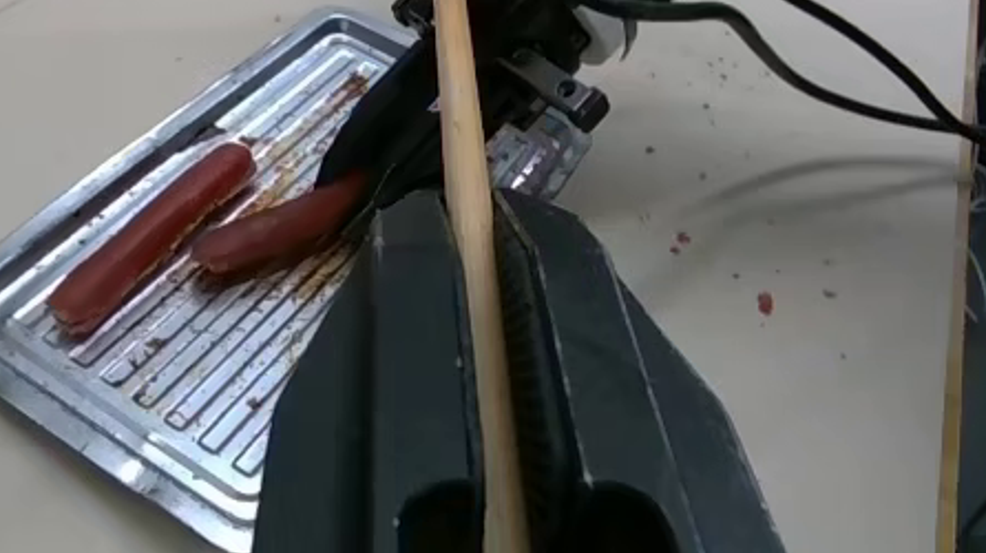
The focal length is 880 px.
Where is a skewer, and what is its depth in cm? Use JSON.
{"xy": [465, 209], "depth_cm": 9.4}
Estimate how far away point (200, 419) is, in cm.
26.1
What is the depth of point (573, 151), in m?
0.358
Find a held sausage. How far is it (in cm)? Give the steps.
Location: (277, 233)
Opposite edges: (202, 266), (362, 202)
Span in the image = √((362 - 202)² + (266 - 202)²) = 172 px
Actual span ≈ 5.9 cm
Depth = focal length · actual span / span in the image = 880 · 5.9 / 172 = 30.2 cm
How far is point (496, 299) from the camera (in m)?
0.082
